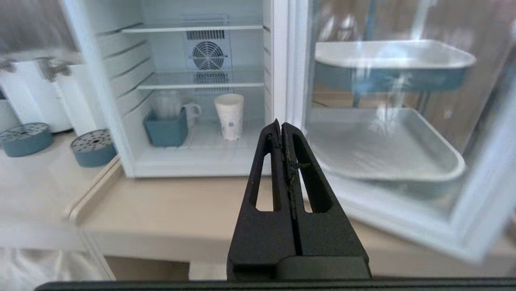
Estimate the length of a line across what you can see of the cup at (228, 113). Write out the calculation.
Real size ≈ 11.7 cm
Endpoints: (228, 93), (228, 140)
Apparent size = 140 - 93 = 47 px
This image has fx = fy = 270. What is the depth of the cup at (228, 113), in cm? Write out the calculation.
Distance from the camera = focal length × real size / apparent size = 270 × 11.7 / 47 = 67.2 cm
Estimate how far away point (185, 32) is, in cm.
66.5
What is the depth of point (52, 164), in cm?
71.4
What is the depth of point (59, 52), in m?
0.696
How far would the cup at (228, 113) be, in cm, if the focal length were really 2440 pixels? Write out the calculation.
Distance from the camera = focal length × real size / apparent size = 2440 × 11.7 / 47 = 607.4 cm
